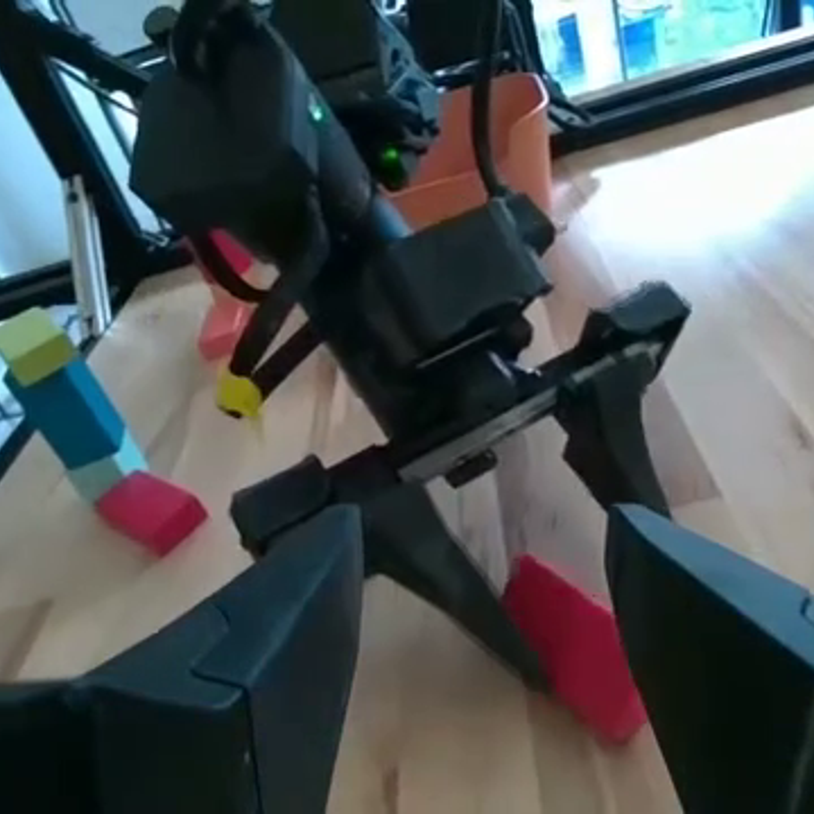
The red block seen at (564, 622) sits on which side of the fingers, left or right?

right

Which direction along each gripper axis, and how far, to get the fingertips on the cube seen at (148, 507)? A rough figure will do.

15 centimeters to the left, 12 centimeters down and 23 centimeters forward

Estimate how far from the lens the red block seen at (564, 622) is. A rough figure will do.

24 centimeters

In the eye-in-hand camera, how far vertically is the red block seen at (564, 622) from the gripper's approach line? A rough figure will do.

9 centimeters down

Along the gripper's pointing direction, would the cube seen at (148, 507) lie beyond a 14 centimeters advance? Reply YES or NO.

YES

